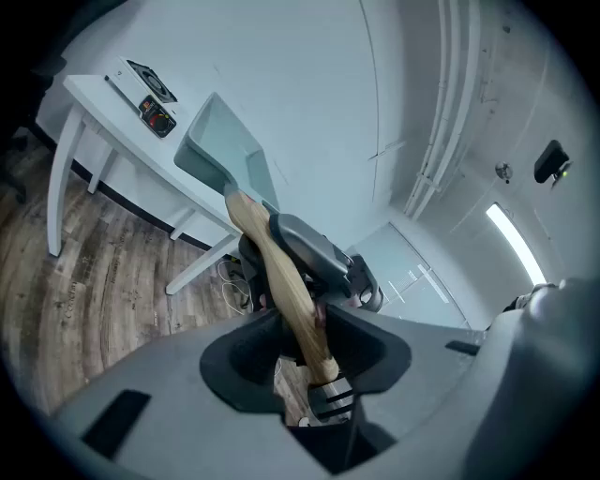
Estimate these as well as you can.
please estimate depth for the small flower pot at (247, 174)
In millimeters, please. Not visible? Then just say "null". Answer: null
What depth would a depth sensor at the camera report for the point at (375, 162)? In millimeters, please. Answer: 1500mm
